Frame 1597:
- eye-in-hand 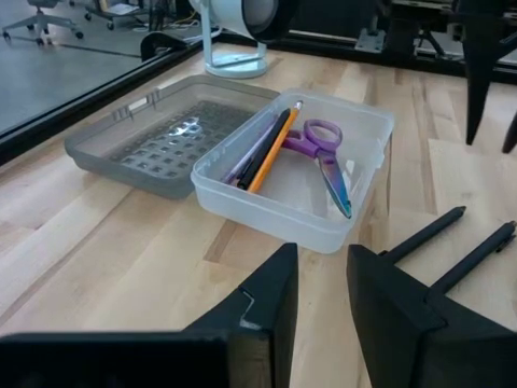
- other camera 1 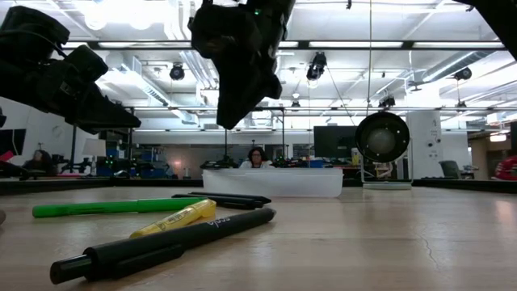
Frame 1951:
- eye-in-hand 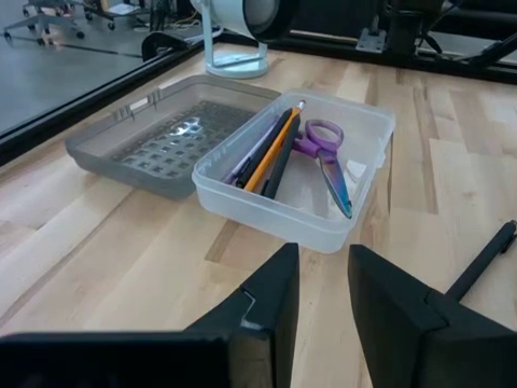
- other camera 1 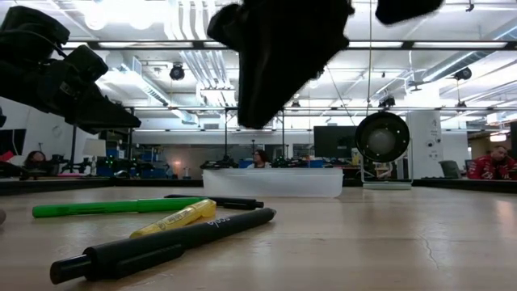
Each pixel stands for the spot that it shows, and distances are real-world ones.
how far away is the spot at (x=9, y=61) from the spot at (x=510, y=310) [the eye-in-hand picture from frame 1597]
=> They're about 149.4 inches apart.
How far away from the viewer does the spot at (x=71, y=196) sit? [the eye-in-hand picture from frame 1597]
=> About 12.6 inches from the camera.
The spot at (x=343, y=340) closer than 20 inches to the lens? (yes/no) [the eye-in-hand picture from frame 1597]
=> Yes
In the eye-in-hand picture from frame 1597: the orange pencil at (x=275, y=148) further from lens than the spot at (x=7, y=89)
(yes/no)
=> No
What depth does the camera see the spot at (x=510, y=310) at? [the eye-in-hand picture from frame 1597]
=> Depth: 8.7 inches.
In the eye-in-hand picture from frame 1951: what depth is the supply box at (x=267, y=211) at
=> I'd say 9.9 inches.
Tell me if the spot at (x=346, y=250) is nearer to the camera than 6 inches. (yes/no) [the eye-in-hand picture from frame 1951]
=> No
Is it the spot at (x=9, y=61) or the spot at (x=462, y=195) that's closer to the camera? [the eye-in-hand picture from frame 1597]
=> Closer: the spot at (x=462, y=195)
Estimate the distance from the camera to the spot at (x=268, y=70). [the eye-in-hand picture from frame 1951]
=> About 23.5 inches.
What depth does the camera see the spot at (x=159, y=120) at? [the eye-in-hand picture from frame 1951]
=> The camera is 16.4 inches from the spot at (x=159, y=120).
